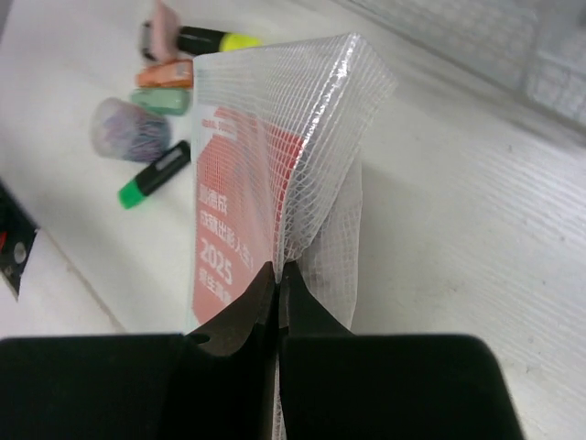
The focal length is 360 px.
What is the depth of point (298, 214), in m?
0.129
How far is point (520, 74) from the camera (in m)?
0.230
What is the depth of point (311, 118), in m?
0.118
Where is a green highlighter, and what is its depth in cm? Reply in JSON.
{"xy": [157, 100], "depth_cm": 37.5}
